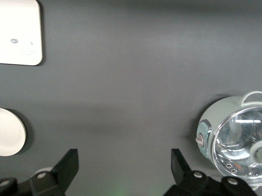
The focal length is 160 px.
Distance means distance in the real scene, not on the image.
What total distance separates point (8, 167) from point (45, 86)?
40.7 cm

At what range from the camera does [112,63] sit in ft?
1.797

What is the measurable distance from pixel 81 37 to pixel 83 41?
0.017m

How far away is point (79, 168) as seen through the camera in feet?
2.121

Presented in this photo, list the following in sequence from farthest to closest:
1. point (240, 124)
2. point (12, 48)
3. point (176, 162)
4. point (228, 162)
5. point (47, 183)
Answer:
point (12, 48) → point (240, 124) → point (228, 162) → point (176, 162) → point (47, 183)

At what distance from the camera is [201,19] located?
49.9 cm

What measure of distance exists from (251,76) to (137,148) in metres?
0.472

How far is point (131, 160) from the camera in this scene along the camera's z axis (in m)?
0.622

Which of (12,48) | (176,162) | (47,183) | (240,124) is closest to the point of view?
(47,183)

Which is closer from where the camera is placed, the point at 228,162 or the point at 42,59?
the point at 228,162

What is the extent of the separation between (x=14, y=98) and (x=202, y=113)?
27.81 inches

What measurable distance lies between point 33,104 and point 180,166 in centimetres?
63.8

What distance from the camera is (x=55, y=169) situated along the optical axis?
117 millimetres

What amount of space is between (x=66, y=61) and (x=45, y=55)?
0.080 metres

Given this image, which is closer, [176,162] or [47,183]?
[47,183]

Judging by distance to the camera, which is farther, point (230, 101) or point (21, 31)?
point (21, 31)

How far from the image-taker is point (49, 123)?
61.3cm

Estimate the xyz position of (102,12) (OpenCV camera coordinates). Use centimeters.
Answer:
(-9.7, -28.5, 51.6)

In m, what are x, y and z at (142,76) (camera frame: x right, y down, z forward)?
(0.037, -0.075, 0.550)

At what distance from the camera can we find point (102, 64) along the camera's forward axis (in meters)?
0.551

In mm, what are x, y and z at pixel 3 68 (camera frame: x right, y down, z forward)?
(-474, -112, 579)

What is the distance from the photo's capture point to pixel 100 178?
2.132 ft

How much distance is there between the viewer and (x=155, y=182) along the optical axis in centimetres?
63.6
